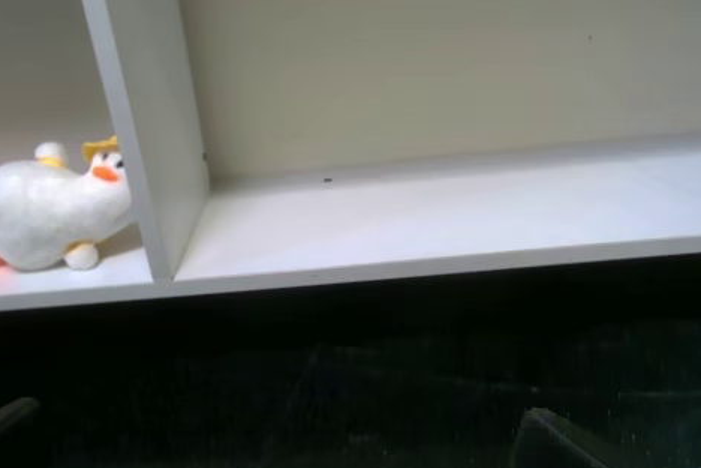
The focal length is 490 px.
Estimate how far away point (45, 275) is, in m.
0.337
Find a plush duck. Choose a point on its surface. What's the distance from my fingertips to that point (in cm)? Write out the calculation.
Where the fingertips would meet: pixel (283, 412), depth ≈ 9.9 cm
Plush duck: pixel (53, 210), depth ≈ 31.9 cm
Ahead = object depth − fingertip depth = 31.9 − 9.9 = 22.0 cm
Right of the fingertips ≈ -14.9 cm
Down from the fingertips ≈ -6.3 cm
Distance = √(ahead² + right² + down²) = √(22.0² + (-14.9)² + (-6.3)²) = 27.3 cm
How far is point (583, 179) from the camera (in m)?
0.384
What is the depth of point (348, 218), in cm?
36.7
